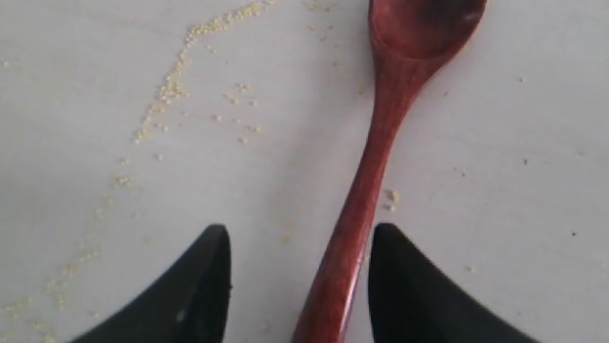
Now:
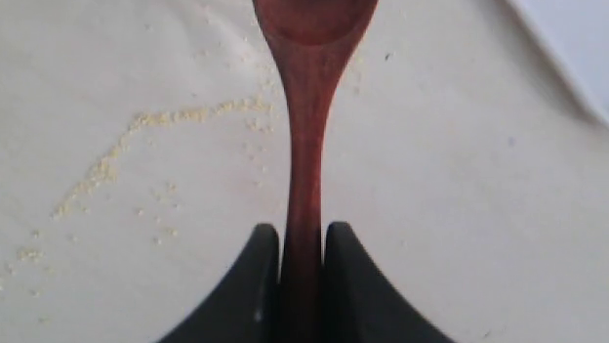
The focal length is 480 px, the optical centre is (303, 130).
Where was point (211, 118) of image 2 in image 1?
[265, 11]
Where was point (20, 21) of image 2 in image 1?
out of view
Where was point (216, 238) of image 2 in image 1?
[301, 127]
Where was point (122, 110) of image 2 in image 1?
[175, 27]
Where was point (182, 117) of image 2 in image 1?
[235, 17]
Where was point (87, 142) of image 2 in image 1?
[149, 64]
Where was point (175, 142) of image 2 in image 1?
[235, 43]
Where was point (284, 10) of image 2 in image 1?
moved
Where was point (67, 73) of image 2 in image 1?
[114, 6]
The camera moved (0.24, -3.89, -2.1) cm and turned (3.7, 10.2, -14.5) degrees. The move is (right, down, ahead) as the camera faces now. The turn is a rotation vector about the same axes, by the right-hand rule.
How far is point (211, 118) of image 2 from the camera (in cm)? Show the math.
In image 1: (265, 11)
Lens distortion: small
Corrected for the turn = (265, 11) rotated by (-3.7, -10.2, 14.5) degrees = (207, 24)
Disparity in y = 24 − 118 = -94 px
Pixels from centre = 24 − 130 = -106 px
Depth = (focal length × move down − pixels from centre × move ahead) ÷ disparity = (480 × (-3.89) − (-106) × (-2.1)) ÷ (-94) = (-1867.2 − 222.6) ÷ (-94) = -2089.8 ÷ (-94) = 22.2 cm
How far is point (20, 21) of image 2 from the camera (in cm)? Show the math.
In image 1: out of view, so can't triangulate
Estimated depth ≈ 22.6 cm
